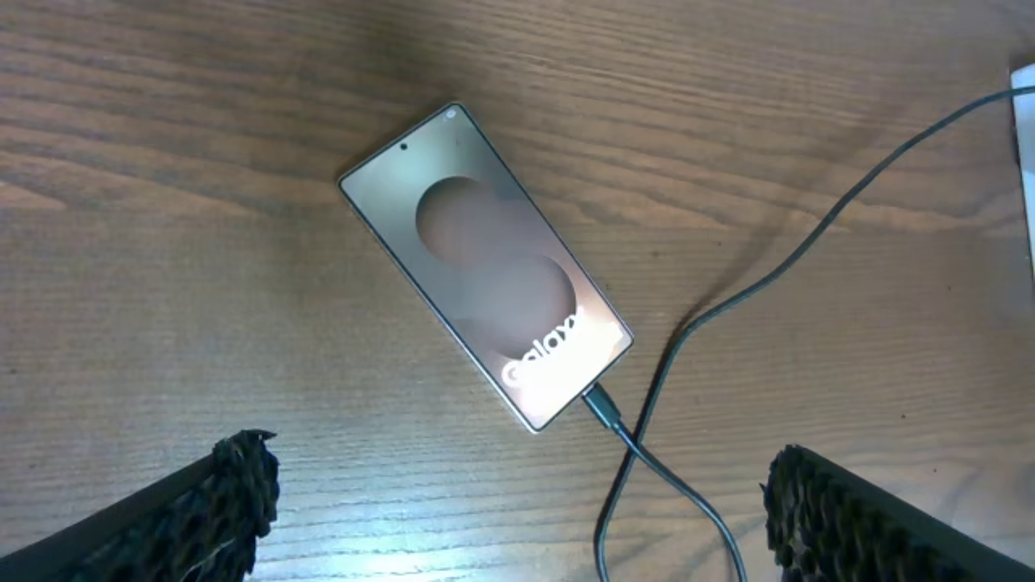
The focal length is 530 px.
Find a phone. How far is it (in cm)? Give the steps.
Location: (437, 194)
Endpoints: (395, 139), (583, 392)
Apparent size = √((583 - 395)² + (392 - 139)²) = 315 px
Actual size ≈ 16.2 cm
Depth = focal length × actual size / apparent size = 530 × 16.2 / 315 = 27.3 cm
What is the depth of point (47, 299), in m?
0.215
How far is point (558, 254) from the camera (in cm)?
29.0
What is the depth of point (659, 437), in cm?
30.4
